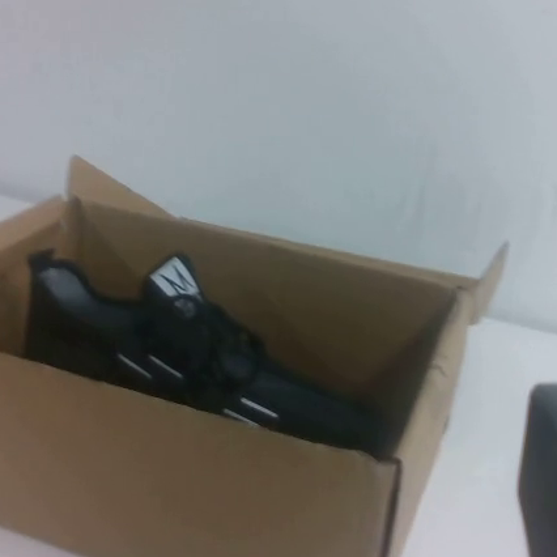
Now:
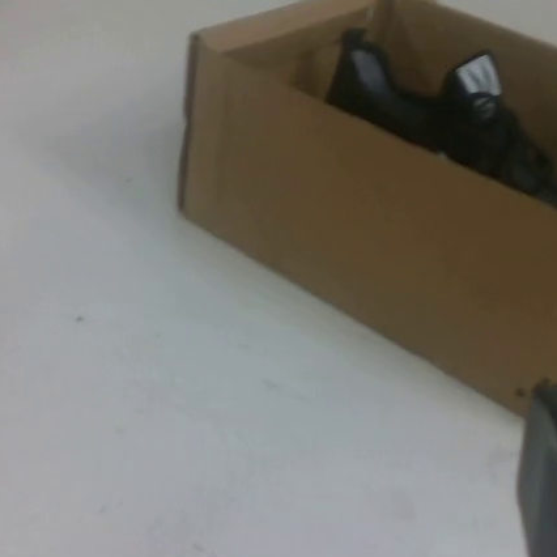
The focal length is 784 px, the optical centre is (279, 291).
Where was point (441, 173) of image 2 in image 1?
[135, 405]
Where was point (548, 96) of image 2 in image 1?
[247, 280]
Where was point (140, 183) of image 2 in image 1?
out of view
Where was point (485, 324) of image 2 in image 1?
[218, 546]
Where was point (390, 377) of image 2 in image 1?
out of view
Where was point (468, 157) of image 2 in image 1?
[180, 358]
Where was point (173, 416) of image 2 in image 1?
out of view
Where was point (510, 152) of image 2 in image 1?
[219, 346]
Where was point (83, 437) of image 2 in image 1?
out of view
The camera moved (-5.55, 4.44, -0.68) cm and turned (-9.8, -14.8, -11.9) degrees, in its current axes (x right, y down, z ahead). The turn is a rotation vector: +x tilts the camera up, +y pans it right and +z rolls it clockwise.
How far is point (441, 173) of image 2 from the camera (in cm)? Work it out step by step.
Match in image 1: (135, 405)
Lens distortion: small
Without the rotation = (135, 405) rotated by (9.8, 14.8, 11.9) degrees = (333, 259)
Parallax in x = 333 − 441 = -108 px
Pixels from centre = 333 − 279 = 54 px
Depth = (focal length × move right − pixels from centre × move ahead) ÷ parallax = (784 × (-5.55) − 54 × (-0.68)) ÷ (-108) = (-4351.2 − (-36.72)) ÷ (-108) = -4314.48 ÷ (-108) = 39.9 cm
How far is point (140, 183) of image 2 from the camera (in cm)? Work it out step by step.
Match in image 1: out of view, so can't triangulate
Estimated depth ≈ 59.0 cm
